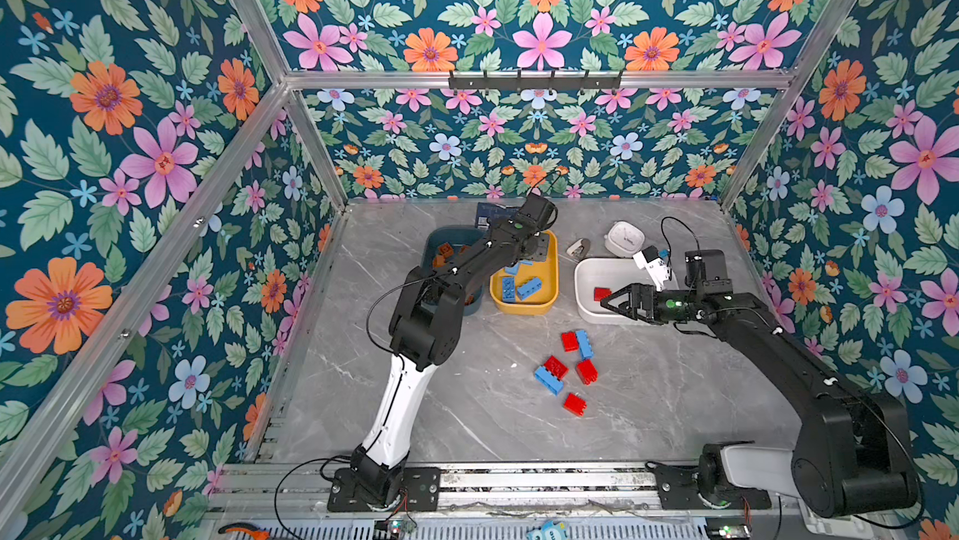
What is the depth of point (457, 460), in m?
0.79
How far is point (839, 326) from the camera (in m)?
0.86
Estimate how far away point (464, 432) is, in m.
0.82
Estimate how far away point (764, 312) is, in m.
0.60
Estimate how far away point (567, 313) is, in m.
0.98
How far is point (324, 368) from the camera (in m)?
0.91
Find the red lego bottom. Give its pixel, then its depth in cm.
(573, 403), 85.3 cm
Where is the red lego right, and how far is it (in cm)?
(584, 369), 88.1 cm
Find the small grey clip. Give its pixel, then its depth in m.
(579, 249), 1.087 m
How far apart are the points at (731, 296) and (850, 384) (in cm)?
19.7
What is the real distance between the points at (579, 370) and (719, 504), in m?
0.33
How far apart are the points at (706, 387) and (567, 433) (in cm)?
32.2
